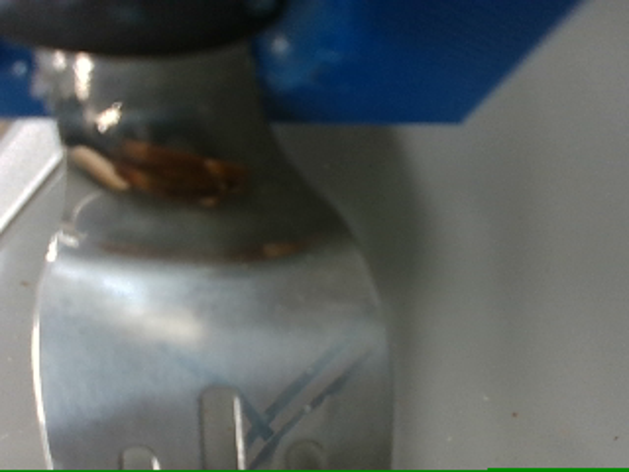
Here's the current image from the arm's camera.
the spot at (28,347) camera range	10.6 cm.
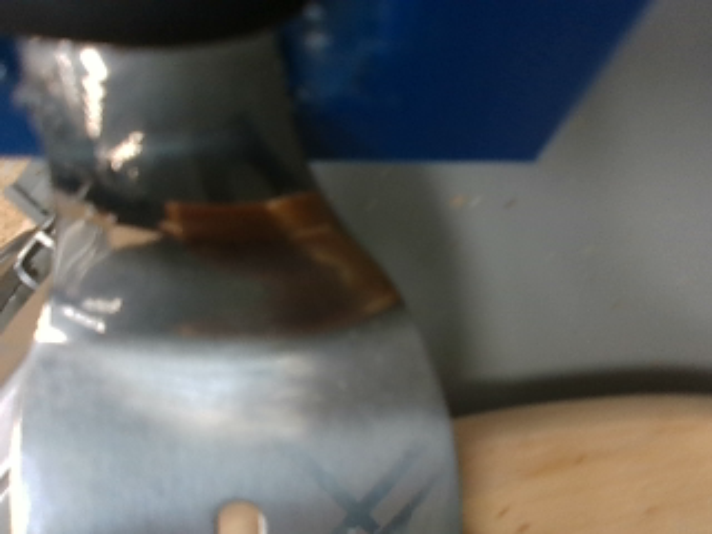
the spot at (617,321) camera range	10.9 cm.
